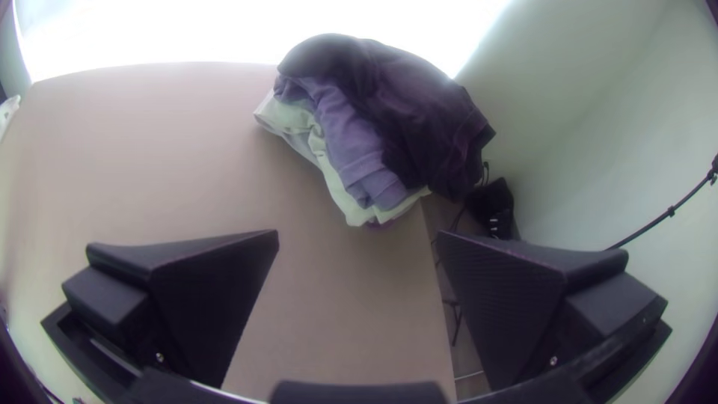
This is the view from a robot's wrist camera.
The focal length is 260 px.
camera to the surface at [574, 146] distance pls Looks like 103.4 centimeters.
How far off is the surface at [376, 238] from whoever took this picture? Looks like 37.1 centimeters.
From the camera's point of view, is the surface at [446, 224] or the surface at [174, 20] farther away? The surface at [446, 224] is further.
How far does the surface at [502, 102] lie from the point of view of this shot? It's about 92.4 centimeters away.
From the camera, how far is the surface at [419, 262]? Around 36.9 centimeters.
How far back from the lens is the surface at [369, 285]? About 32.9 centimeters.
